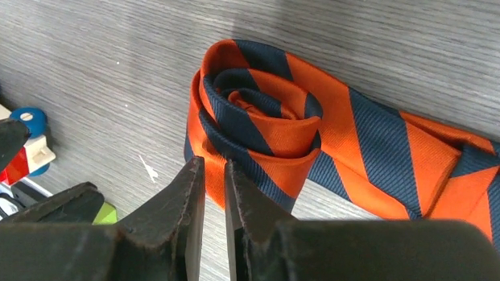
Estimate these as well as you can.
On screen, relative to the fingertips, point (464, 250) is lower.
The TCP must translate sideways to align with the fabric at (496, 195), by 4.2in right.
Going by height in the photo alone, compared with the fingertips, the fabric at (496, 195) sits lower.
